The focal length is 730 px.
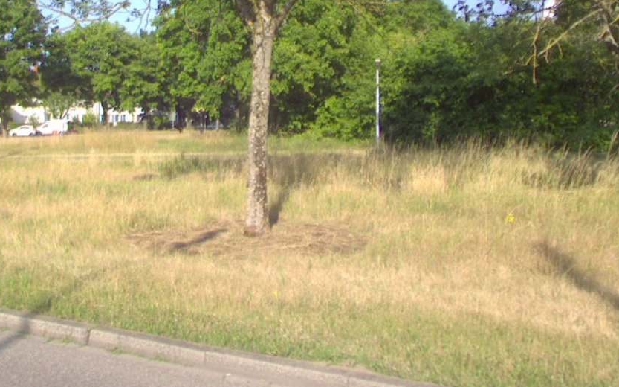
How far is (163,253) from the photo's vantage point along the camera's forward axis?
928cm

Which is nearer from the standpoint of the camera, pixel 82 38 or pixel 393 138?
pixel 393 138

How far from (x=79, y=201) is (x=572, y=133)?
65.3ft

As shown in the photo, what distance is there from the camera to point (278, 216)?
12800mm

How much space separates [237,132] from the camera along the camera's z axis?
131 ft

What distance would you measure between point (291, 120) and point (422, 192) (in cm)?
2259

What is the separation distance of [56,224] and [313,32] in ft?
74.3

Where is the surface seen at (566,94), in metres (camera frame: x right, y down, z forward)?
(9.18, -3.55, 28.40)

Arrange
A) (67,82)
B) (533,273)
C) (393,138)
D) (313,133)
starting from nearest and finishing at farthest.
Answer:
(533,273), (393,138), (313,133), (67,82)

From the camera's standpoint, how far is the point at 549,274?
27.8 feet

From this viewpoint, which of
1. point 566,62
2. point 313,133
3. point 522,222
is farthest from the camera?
point 313,133

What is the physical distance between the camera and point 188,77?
41.9 metres

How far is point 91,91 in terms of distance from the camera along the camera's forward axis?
5339cm

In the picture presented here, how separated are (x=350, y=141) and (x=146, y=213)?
68.5ft

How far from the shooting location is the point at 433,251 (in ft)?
30.0

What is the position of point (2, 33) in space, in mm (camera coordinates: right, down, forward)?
(-20112, -10054, 44908)

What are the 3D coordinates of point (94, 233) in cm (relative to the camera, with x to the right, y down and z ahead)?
(-309, 57, 1023)

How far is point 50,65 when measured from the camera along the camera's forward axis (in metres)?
54.8

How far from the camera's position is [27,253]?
8664mm

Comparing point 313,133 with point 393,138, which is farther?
point 313,133

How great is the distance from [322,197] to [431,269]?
601 cm

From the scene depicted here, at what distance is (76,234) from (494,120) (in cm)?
2172

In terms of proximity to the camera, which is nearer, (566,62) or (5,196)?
(5,196)
